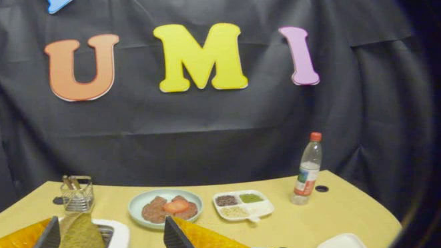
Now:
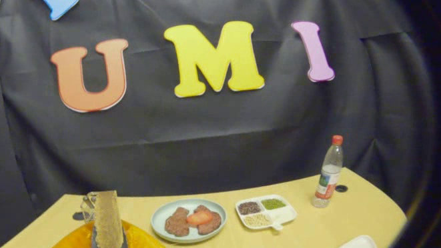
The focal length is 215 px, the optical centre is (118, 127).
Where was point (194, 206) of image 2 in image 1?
[172, 196]
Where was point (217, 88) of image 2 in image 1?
[201, 85]
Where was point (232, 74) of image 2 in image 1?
[216, 73]
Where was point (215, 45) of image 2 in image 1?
[201, 45]
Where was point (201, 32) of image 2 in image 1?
[189, 32]
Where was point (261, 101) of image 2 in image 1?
[244, 101]
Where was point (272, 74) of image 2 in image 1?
[256, 75]
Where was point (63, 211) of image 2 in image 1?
[44, 195]
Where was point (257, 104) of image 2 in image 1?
[240, 103]
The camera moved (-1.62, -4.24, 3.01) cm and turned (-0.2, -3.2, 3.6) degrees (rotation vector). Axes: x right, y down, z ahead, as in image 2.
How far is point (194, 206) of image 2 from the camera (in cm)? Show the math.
Match in image 1: (172, 196)
Lens distortion: too large to triangulate
Depth ≈ 55.4 cm
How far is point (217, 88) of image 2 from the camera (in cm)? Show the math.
Match in image 1: (201, 85)
Lens distortion: too large to triangulate
Depth ≈ 70.5 cm
